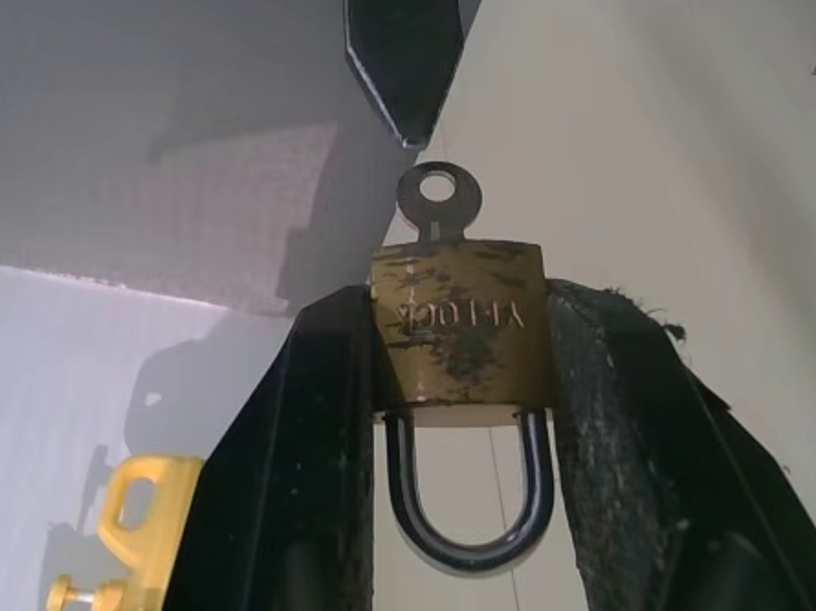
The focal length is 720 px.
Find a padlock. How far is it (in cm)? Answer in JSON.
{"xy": [459, 305], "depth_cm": 9.3}
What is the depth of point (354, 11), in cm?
14.8
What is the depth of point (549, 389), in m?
0.090
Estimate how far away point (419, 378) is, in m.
0.090
